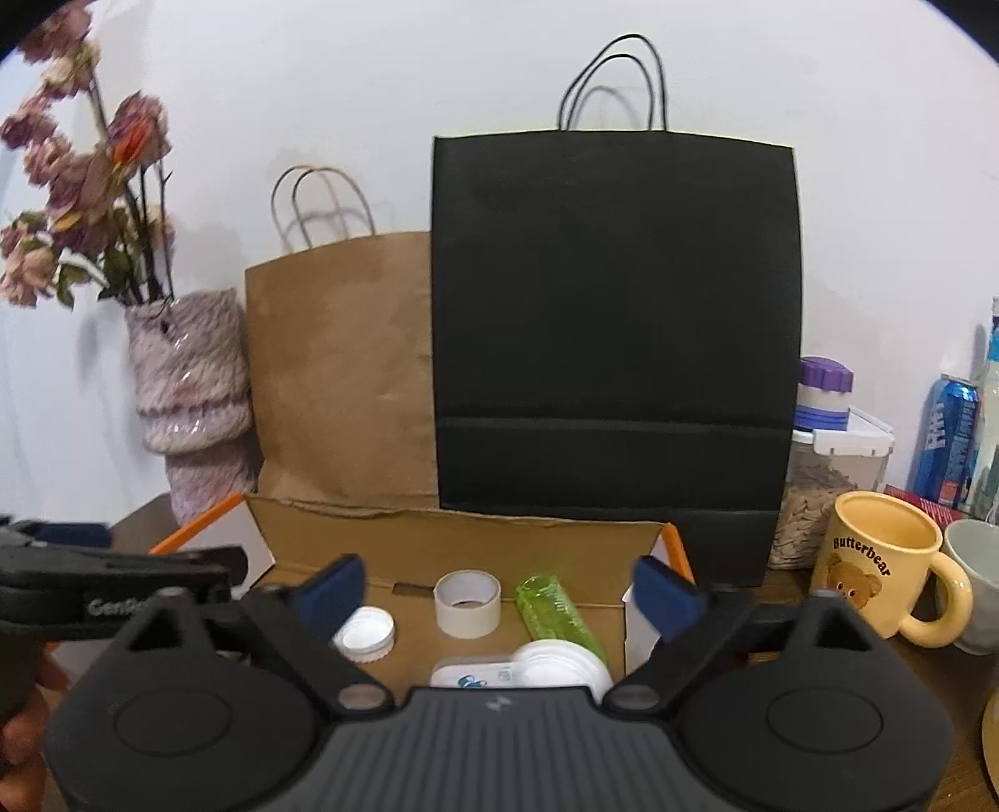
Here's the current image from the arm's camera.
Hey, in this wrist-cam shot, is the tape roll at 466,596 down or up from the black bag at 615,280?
down

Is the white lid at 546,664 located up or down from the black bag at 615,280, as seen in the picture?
down

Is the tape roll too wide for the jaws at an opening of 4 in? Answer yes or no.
no

